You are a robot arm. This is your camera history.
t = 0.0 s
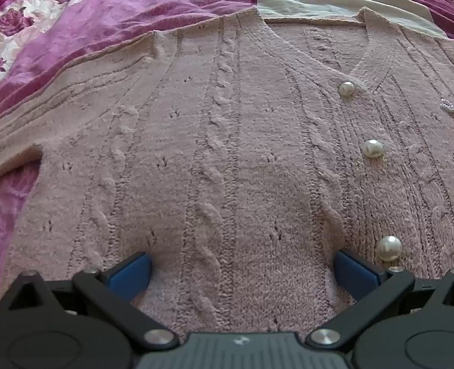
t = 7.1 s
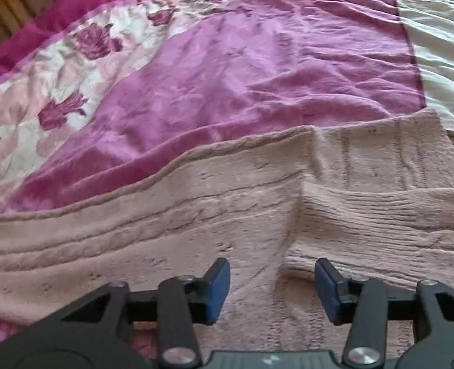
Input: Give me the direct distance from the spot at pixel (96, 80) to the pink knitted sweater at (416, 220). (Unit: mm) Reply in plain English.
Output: About 497 mm.
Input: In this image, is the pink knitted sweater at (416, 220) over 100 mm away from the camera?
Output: Yes.
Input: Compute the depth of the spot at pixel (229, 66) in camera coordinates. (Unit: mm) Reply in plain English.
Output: Its depth is about 398 mm.
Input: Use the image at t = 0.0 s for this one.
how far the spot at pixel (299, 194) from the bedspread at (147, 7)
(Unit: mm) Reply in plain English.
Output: Around 416 mm.
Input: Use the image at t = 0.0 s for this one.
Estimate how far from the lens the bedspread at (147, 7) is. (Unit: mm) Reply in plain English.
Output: Estimated at 390 mm.
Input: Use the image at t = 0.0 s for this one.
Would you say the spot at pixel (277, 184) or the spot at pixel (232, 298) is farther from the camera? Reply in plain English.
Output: The spot at pixel (277, 184) is farther.
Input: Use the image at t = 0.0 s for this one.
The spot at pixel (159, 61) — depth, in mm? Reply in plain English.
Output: 267 mm, roughly.
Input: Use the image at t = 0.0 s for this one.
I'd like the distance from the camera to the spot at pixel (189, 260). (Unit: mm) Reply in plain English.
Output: 139 mm, roughly.
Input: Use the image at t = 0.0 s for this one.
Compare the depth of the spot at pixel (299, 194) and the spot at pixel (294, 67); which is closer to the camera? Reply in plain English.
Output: The spot at pixel (299, 194) sits closer.
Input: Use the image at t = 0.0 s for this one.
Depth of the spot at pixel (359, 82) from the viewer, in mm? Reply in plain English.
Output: Looks like 208 mm.
